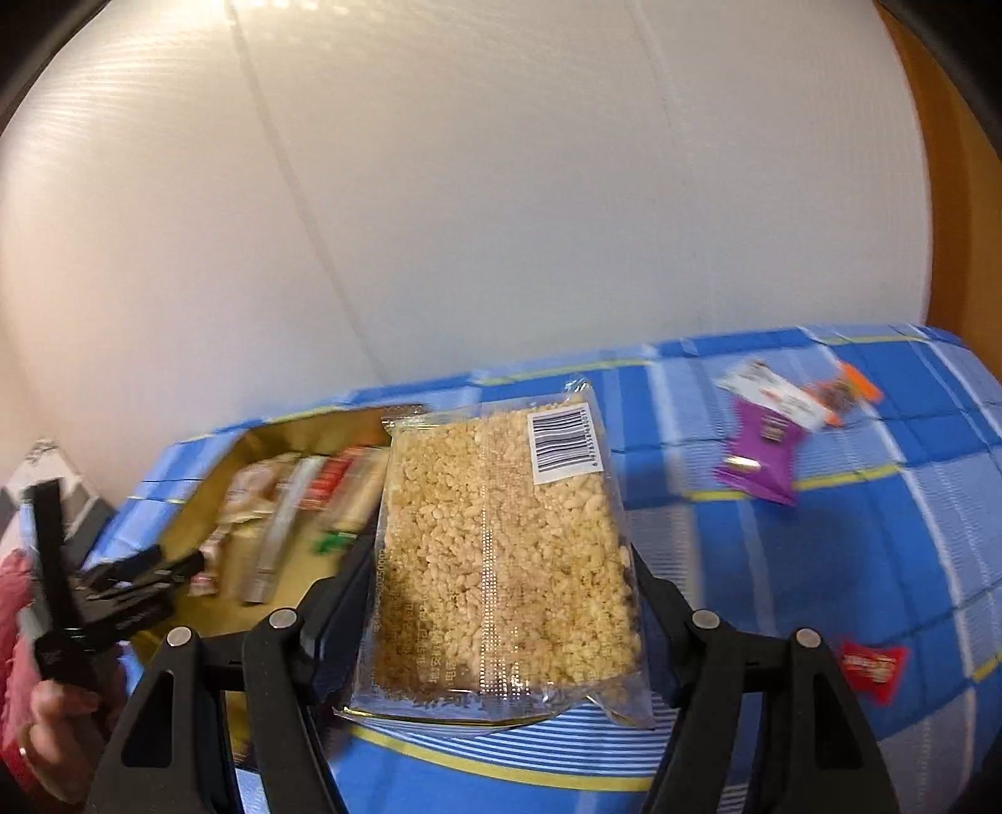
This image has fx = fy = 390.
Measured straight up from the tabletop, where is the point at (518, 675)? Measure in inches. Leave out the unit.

3.7

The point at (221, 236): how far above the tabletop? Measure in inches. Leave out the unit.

11.0

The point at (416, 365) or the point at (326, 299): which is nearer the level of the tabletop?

point at (416, 365)

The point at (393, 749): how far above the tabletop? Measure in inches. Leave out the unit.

0.0

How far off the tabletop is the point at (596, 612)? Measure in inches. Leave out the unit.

3.7

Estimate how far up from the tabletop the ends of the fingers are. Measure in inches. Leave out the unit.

3.1

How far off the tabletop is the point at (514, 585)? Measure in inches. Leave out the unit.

3.9

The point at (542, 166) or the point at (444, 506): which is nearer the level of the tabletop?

point at (444, 506)

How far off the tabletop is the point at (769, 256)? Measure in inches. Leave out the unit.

2.5

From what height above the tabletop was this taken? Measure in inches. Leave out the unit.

7.2

